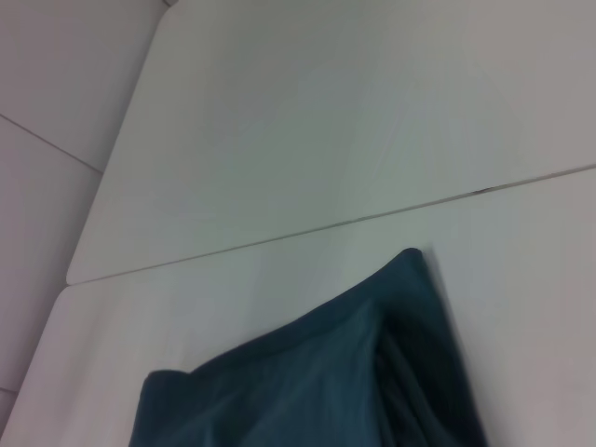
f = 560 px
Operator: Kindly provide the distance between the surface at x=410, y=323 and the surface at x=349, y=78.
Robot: approximately 30.6cm
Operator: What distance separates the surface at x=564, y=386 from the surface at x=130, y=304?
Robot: approximately 53.3cm
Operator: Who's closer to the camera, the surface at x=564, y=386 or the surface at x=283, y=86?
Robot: the surface at x=564, y=386
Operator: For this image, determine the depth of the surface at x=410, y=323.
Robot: approximately 41.2cm
